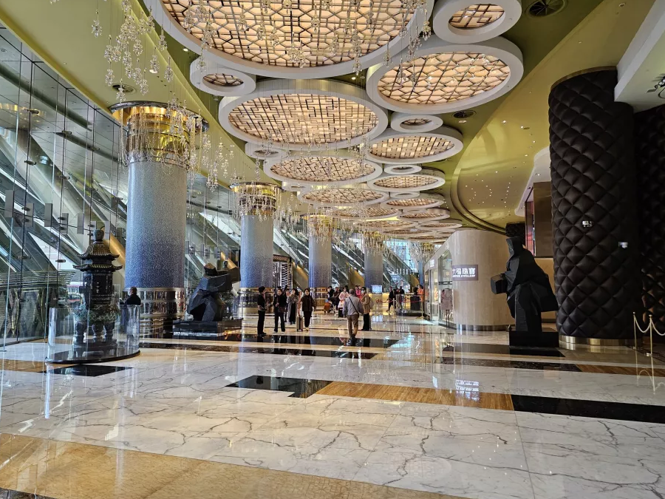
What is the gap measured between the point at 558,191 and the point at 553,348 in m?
3.22

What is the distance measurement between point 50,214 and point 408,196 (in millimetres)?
13644

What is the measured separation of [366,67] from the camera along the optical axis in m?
8.05

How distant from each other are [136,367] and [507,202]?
21.2 metres

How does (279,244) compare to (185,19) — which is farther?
(279,244)

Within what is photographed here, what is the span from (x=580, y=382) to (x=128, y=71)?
31.2 feet

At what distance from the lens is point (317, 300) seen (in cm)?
2767

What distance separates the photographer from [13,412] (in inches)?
158

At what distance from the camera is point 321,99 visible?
10.2 m

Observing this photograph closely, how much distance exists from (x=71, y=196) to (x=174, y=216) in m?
3.23

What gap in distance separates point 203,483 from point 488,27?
7.50 metres

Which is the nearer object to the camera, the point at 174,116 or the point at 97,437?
the point at 97,437

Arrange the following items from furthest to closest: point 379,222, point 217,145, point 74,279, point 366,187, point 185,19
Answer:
point 379,222 > point 366,187 > point 217,145 > point 74,279 > point 185,19

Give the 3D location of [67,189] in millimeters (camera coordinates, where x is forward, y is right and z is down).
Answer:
(12303, -7273, -1643)

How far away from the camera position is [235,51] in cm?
800

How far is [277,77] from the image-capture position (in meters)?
8.80

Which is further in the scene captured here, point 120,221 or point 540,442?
point 120,221

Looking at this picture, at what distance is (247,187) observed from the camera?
2075 centimetres

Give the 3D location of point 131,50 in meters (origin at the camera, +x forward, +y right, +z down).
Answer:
(8.68, -3.89, -3.84)

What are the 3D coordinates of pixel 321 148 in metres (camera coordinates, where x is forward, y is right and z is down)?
(12.98, -0.31, -2.93)

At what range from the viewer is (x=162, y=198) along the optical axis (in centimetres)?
1152

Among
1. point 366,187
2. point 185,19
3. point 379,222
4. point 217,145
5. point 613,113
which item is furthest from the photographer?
point 379,222

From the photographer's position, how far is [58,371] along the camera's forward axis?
6191mm
